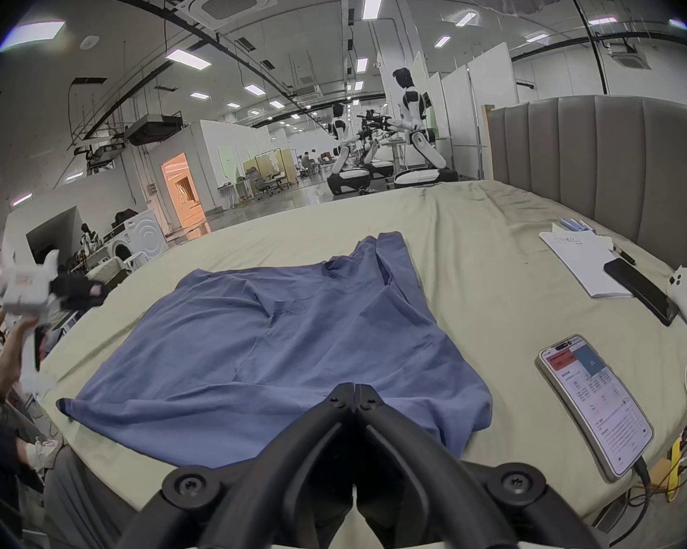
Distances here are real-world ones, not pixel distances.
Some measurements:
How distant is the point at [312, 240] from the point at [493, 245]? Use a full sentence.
A straight line from the point at [493, 245] to the point at [312, 240] would be 42.4 centimeters long.
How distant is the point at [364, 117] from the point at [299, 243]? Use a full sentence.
A straight line from the point at [299, 243] to the point at [364, 117] would be 210.3 centimeters long.
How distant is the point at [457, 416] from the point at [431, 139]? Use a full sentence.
A straight line from the point at [431, 139] to the point at [457, 416] would be 279.8 centimeters long.
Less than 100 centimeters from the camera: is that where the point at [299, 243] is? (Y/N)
Y
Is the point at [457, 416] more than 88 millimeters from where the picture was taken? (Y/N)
Y
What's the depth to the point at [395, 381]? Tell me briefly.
The point at [395, 381] is at a depth of 17.7 centimeters.
